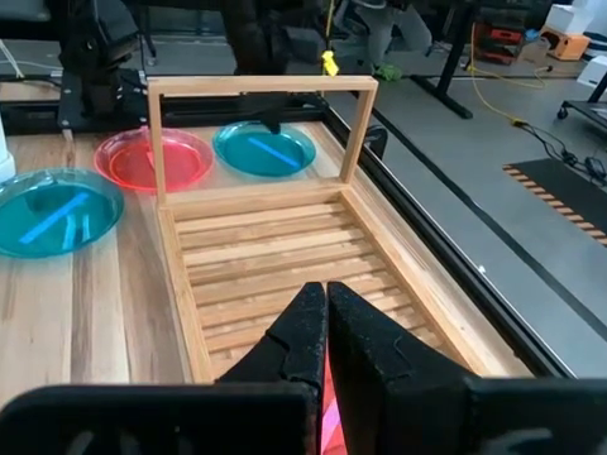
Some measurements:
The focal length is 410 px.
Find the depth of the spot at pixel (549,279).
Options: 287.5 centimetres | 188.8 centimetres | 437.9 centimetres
188.8 centimetres

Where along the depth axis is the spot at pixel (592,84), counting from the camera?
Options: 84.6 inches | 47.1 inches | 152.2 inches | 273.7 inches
152.2 inches

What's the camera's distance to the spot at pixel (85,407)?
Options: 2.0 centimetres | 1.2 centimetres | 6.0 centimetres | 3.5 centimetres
3.5 centimetres

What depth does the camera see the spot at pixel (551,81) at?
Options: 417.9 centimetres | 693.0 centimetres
417.9 centimetres

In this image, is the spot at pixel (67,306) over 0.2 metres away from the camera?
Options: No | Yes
Yes

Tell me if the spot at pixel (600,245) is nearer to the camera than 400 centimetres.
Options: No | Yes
Yes

